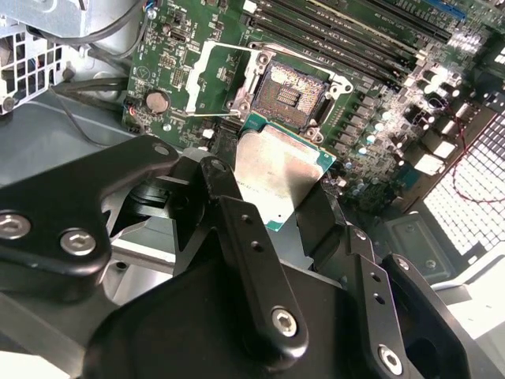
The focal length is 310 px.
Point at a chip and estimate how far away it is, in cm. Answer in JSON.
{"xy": [280, 174], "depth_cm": 14.8}
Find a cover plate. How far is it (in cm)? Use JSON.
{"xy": [196, 79], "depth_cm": 28.6}
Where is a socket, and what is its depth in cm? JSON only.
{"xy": [289, 94], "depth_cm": 28.9}
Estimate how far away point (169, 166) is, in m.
0.106
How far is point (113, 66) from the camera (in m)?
0.296
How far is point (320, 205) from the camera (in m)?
0.141
